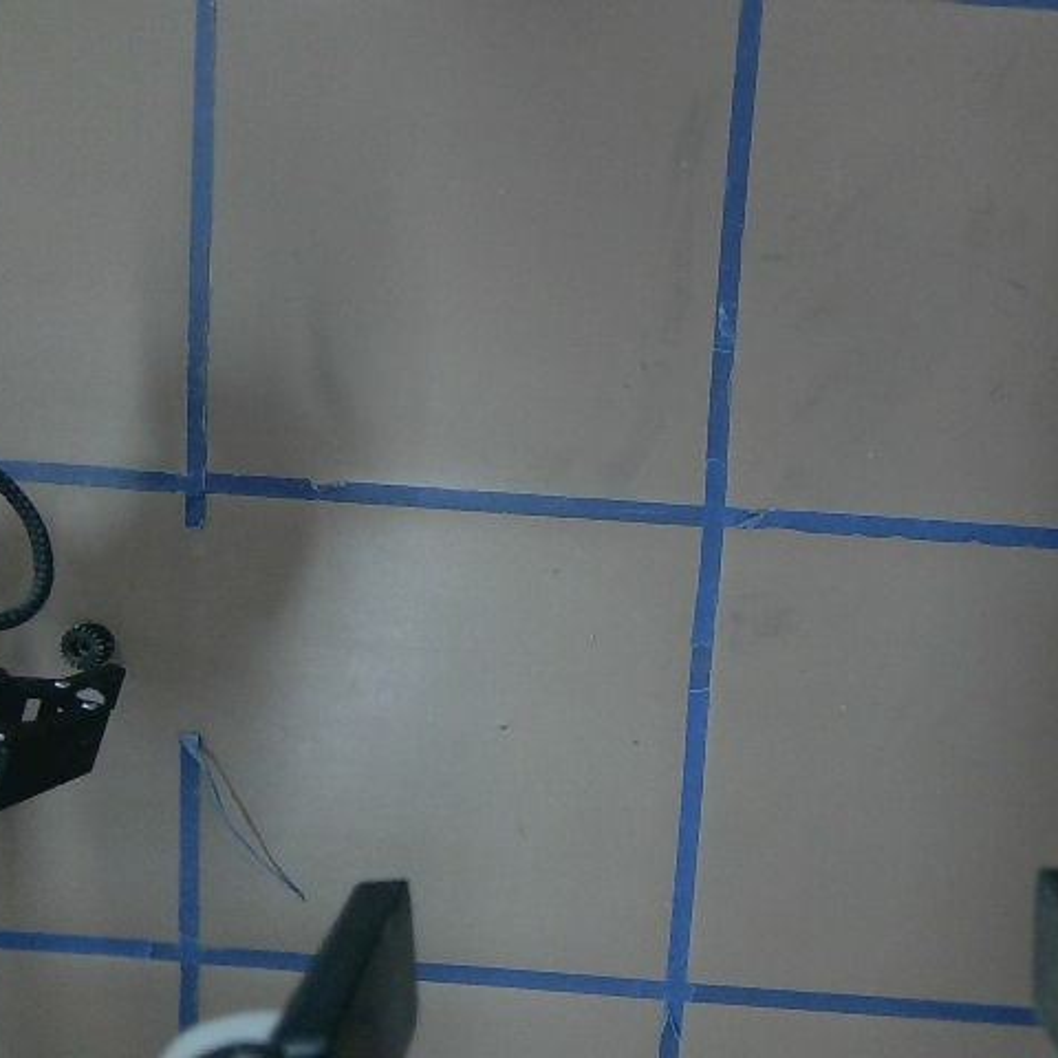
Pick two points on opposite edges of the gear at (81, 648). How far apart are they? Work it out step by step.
Actual span ≈ 2.6 cm
Edges: (63, 657), (111, 634)
Apparent span = sqrt((111 - 63)^2 + (657 - 634)^2) = 53 px
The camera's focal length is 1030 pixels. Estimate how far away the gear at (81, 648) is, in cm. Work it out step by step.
Depth = focal length * actual span / apparent span = 1030 * 2.6 / 53 = 50.5 cm
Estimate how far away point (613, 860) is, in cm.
50.4
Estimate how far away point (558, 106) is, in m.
0.460
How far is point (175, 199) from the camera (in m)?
0.469
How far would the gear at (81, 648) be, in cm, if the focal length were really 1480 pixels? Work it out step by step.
Depth = focal length * actual span / apparent span = 1480 * 2.6 / 53 = 72.6 cm
